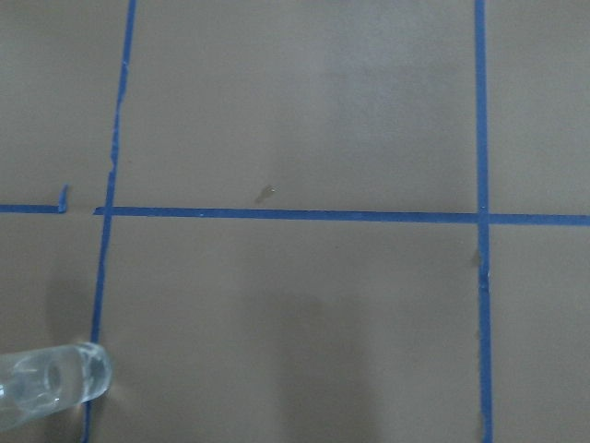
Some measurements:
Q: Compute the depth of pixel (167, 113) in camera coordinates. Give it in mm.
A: About 490 mm
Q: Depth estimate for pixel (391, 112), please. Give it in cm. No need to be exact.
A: About 44 cm
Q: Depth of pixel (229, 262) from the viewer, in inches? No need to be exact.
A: About 18 in
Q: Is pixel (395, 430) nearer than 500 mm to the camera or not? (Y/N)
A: Y
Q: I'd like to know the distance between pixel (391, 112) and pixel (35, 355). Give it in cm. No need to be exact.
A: About 41 cm
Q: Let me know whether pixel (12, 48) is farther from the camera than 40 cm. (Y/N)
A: Y
